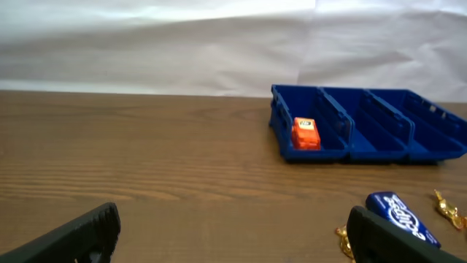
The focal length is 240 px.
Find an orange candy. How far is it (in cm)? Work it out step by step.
Pixel: (305, 135)
Edge pixels: (291, 134), (318, 134)
Apparent size = 318 - 291 = 27 px
Actual size ≈ 4.4 cm
Distance from the camera = focal length * actual size / apparent size = 240 * 4.4 / 27 = 39.1 cm
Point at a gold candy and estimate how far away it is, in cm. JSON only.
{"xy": [446, 208], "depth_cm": 31.5}
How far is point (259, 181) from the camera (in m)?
0.358
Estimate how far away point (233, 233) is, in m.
0.280
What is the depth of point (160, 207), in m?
0.308
